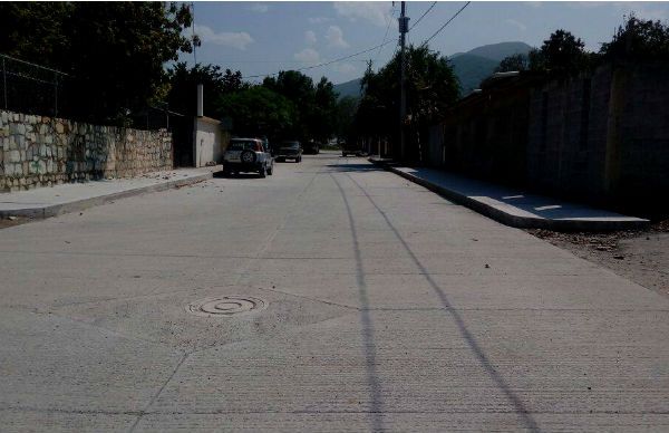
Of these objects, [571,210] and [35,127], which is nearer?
[571,210]

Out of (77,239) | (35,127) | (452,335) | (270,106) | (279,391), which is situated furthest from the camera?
(270,106)

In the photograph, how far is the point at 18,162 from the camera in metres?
15.3

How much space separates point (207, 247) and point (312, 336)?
4512mm

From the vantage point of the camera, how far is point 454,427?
333cm

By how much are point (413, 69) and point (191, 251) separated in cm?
4071

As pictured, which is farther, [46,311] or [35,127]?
[35,127]

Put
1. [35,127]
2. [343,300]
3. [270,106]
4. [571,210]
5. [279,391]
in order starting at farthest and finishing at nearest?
[270,106]
[35,127]
[571,210]
[343,300]
[279,391]

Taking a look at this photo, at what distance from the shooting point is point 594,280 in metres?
7.00

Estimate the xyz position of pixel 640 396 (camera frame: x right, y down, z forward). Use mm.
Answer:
(1877, 1104, 3756)

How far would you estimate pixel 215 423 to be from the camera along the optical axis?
338cm

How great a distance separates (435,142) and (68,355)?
116 ft

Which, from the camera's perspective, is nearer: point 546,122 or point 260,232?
point 260,232

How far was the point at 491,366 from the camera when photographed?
13.9 ft

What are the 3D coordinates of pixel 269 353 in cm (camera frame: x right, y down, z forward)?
(-48, 100, 448)

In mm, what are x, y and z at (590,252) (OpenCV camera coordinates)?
(3769, 534, 9023)

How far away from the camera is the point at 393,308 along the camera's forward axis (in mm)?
5680

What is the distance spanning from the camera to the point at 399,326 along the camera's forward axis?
5137 millimetres

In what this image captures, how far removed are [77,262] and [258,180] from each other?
1939 cm

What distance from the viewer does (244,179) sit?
27875 mm

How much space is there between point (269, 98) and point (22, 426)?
52.6 metres

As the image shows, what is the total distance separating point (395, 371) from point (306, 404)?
0.78m

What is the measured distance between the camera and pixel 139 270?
23.9ft
